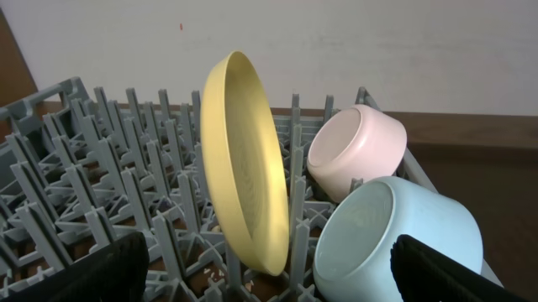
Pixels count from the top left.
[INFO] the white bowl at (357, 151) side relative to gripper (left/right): Right
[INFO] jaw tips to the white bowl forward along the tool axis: 17.1cm
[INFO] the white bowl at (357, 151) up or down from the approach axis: Down
